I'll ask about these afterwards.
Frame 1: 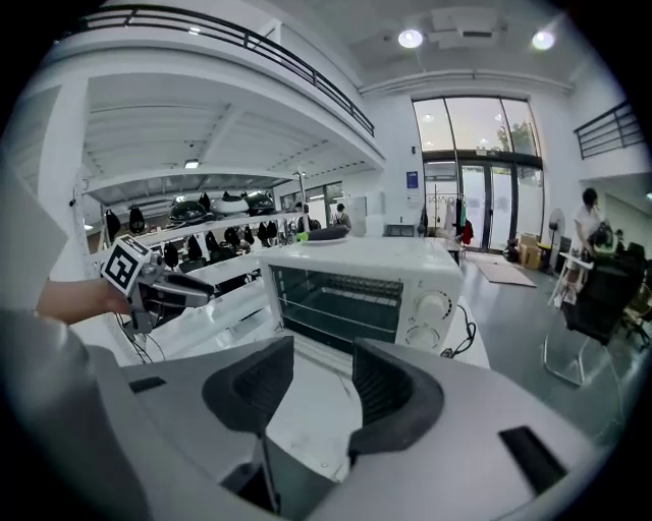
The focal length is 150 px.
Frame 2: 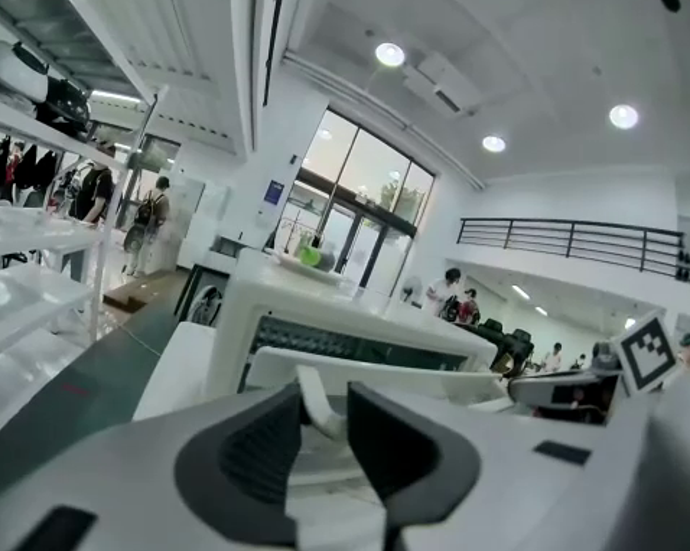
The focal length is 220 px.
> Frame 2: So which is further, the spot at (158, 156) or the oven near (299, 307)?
spot at (158, 156)
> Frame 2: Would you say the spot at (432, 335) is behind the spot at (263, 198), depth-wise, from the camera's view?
No.
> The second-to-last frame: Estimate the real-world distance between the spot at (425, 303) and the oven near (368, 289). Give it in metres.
0.33
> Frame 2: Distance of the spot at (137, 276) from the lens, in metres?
2.49
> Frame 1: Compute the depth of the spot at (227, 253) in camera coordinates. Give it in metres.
1.82
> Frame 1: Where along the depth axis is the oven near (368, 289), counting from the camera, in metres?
0.51
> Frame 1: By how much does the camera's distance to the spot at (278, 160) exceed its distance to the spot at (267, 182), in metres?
1.60
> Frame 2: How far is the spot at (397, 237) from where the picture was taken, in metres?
5.76
